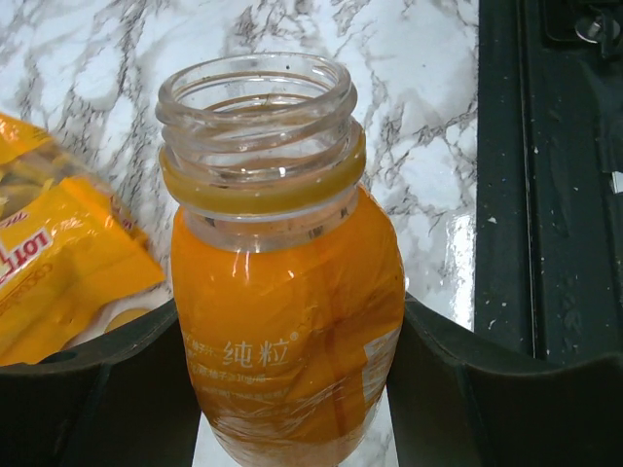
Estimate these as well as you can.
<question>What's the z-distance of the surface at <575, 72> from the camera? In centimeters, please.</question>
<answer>The surface at <575, 72> lies at roughly 28.6 centimetres from the camera.</answer>
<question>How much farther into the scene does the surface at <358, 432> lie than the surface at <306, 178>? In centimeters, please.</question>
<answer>From the camera, the surface at <358, 432> is more distant than the surface at <306, 178> by 4.7 centimetres.</answer>
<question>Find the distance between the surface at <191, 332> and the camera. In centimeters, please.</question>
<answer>The surface at <191, 332> sits 7.9 centimetres from the camera.</answer>
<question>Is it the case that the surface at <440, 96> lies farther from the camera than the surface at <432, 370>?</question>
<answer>yes</answer>
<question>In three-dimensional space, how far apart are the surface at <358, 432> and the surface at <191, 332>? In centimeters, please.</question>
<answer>As the crow flies, the surface at <358, 432> to the surface at <191, 332> is 6.2 centimetres.</answer>
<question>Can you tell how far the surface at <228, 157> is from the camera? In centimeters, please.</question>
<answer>The range from the camera to the surface at <228, 157> is 5.9 centimetres.</answer>
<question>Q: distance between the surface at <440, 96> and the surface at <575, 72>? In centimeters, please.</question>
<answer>distance from the surface at <440, 96> to the surface at <575, 72> is roughly 10.3 centimetres</answer>
